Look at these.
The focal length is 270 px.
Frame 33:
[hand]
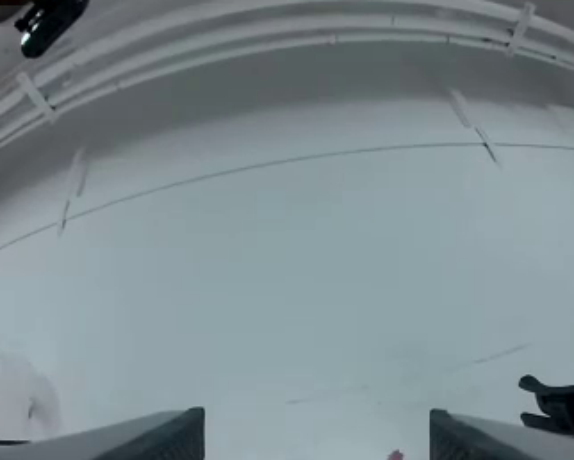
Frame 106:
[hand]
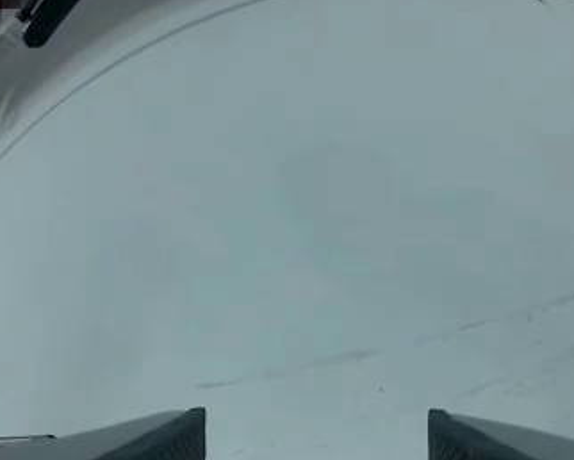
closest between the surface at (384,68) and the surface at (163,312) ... surface at (163,312)
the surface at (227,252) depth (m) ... 0.50
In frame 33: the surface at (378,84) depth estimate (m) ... 1.66
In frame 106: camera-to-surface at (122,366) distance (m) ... 0.48
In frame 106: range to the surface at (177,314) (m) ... 0.48
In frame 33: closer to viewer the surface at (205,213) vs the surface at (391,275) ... surface at (391,275)
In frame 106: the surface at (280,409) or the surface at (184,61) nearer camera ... surface at (280,409)
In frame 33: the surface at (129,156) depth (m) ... 1.58
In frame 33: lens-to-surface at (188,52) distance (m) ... 1.30
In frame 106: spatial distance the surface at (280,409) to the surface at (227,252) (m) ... 0.30
